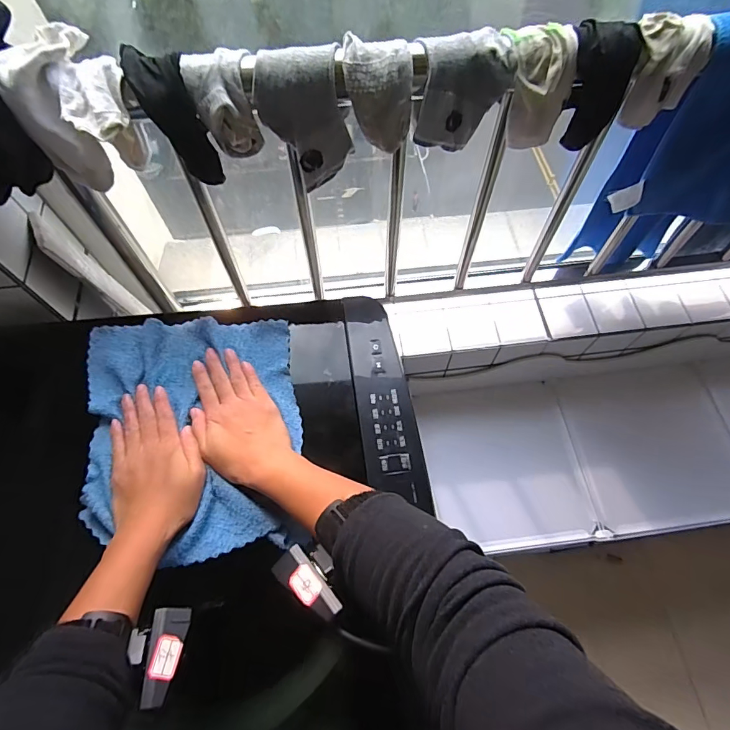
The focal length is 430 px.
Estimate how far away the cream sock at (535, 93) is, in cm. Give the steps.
Edge pixels: (538, 24), (543, 145)
Physical size ≈ 13.1 cm
Apparent size = sqrt((543 - 538)^2 + (145 - 24)^2) = 121 px
Distance from the camera = focal length * physical size / apparent size = 430 * 13.1 / 121 = 46.6 cm
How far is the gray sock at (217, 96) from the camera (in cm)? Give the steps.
Edge pixels: (219, 48), (238, 158)
Physical size ≈ 11.6 cm
Apparent size = sqrt((238 - 219)^2 + (158 - 48)^2) = 112 px
Distance from the camera = focal length * physical size / apparent size = 430 * 11.6 / 112 = 44.5 cm
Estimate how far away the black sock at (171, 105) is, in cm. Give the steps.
Edge pixels: (121, 44), (222, 183)
Physical size ≈ 17.9 cm
Apparent size = sqrt((222 - 121)^2 + (183 - 44)^2) = 172 px
Distance from the camera = focal length * physical size / apparent size = 430 * 17.9 / 172 = 44.7 cm
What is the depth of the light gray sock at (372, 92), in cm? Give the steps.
Edge pixels: (390, 40), (386, 152)
Physical size ≈ 11.8 cm
Apparent size = sqrt((390 - 386)^2 + (152 - 40)^2) = 112 px
Distance from the camera = focal length * physical size / apparent size = 430 * 11.8 / 112 = 45.3 cm
